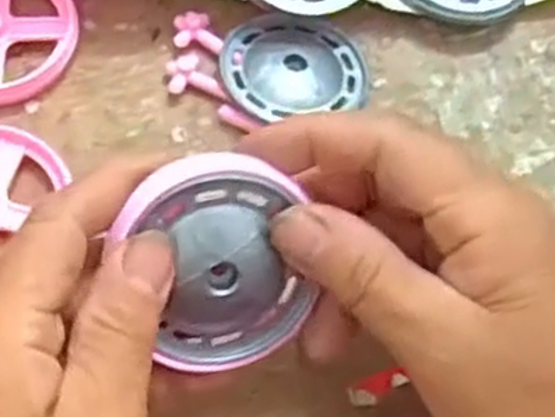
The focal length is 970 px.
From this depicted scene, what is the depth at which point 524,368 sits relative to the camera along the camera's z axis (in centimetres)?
24.6

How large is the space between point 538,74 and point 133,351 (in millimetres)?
220

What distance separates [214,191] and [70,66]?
0.14 m

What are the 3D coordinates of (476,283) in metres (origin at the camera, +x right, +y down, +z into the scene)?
(0.051, 0.019, 0.254)

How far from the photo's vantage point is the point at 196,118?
0.37 m

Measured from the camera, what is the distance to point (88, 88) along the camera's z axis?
377 mm

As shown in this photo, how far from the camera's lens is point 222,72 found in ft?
1.22

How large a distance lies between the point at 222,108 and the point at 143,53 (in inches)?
1.69

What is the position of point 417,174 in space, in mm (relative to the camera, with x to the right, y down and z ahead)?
(37, -9, 257)

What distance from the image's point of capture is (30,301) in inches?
9.43

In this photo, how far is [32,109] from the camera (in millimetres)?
371

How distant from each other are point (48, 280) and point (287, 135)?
0.08m

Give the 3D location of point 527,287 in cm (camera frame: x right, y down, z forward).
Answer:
(6.2, 1.9, 24.8)

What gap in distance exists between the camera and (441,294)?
0.26m

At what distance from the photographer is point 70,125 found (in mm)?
370

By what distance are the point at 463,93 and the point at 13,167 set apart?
0.574 feet

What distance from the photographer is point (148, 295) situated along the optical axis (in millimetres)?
256
